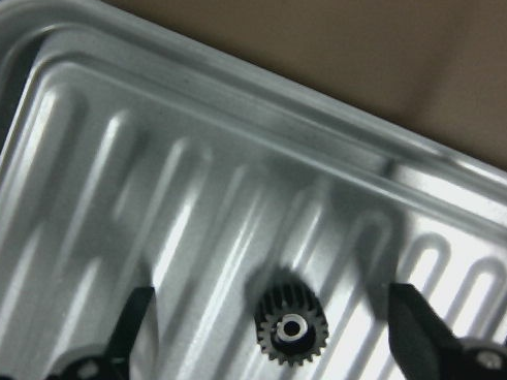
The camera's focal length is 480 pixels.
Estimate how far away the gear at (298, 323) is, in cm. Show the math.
Real size ~ 2.1 cm
Edges: (256, 328), (326, 320)
Size in the image = sqrt((326 - 256)**2 + (328 - 320)**2) = 70 px
Distance from the camera = focal length * real size / size in the image = 480 * 2.1 / 70 = 14.4 cm
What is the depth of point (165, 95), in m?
0.144
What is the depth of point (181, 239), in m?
0.150
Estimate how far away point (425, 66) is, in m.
0.145
